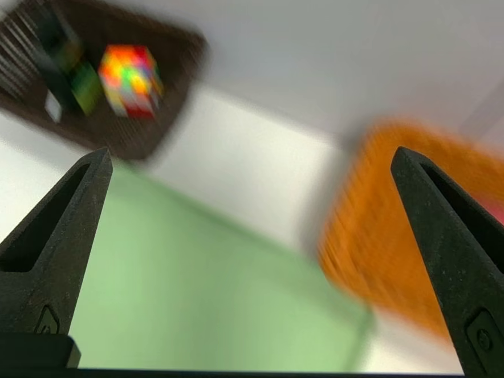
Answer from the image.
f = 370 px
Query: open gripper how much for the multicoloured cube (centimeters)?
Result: 7.8 cm
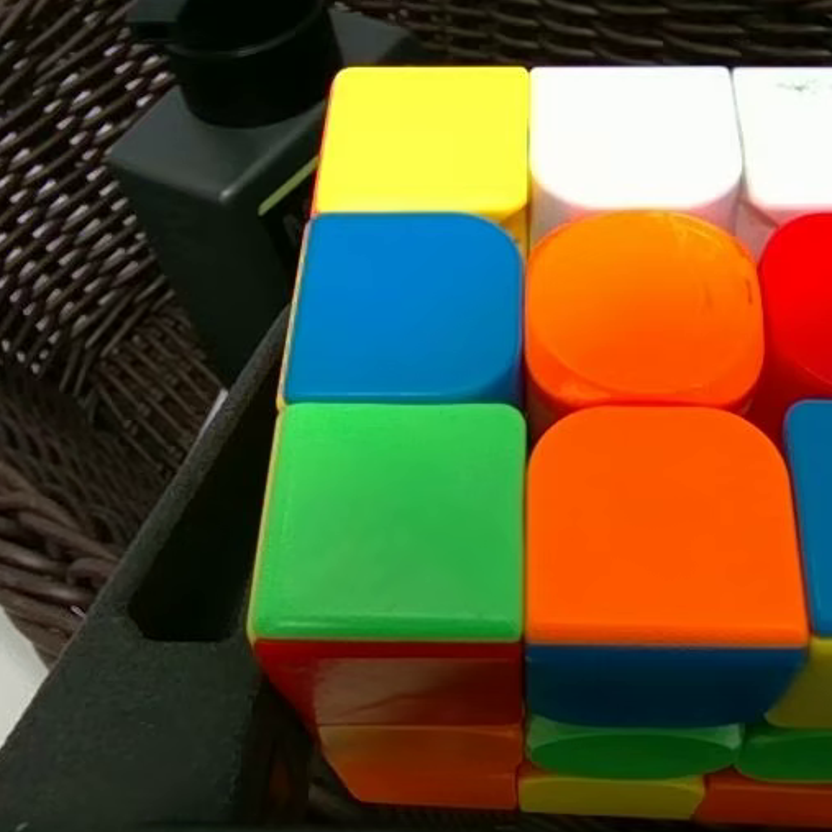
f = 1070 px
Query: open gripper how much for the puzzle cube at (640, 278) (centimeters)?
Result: 1.8 cm
